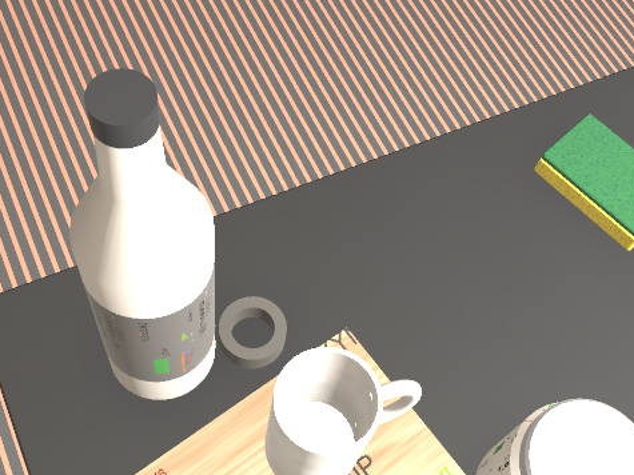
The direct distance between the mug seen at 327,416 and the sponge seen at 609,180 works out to 31 cm.
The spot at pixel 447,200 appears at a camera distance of 70 cm.
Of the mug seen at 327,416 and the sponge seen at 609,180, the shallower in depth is the mug.
